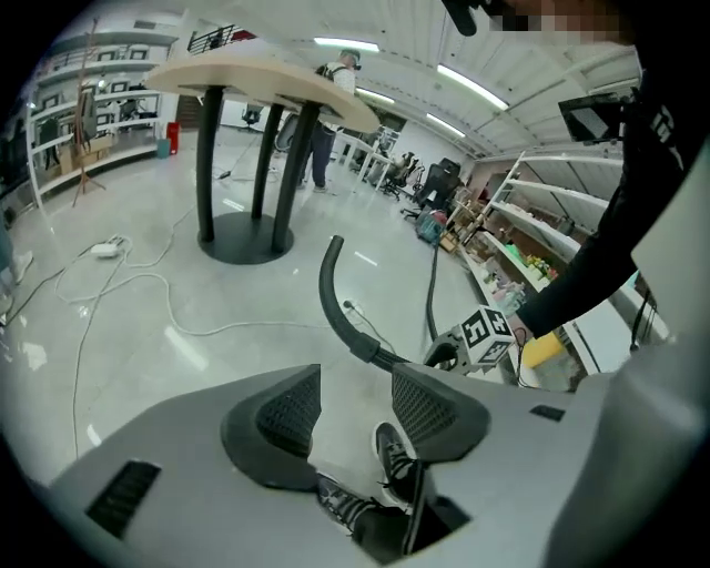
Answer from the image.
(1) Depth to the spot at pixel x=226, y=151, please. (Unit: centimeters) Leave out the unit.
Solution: 212.3
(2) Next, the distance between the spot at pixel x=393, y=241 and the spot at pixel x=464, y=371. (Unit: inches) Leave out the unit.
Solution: 64.1
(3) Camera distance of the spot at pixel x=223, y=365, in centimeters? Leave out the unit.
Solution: 42.8
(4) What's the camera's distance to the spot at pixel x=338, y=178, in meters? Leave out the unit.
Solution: 3.268
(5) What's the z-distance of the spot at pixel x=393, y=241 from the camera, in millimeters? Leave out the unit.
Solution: 1763
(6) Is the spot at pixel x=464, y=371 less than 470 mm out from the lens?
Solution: yes
